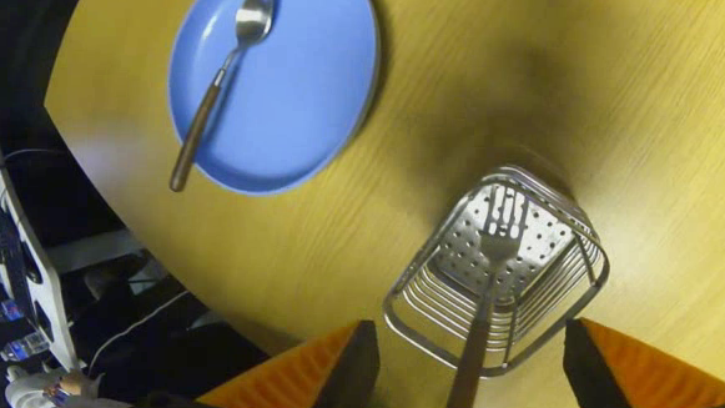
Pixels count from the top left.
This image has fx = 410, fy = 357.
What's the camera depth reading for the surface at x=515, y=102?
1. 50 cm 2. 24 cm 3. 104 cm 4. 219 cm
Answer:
2
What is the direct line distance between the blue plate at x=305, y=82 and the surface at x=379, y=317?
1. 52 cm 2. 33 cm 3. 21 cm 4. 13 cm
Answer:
3
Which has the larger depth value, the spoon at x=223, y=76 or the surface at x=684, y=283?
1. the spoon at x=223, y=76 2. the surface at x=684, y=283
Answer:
1
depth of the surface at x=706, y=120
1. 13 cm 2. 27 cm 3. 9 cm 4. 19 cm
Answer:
4
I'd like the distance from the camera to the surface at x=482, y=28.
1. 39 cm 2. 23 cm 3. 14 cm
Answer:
2
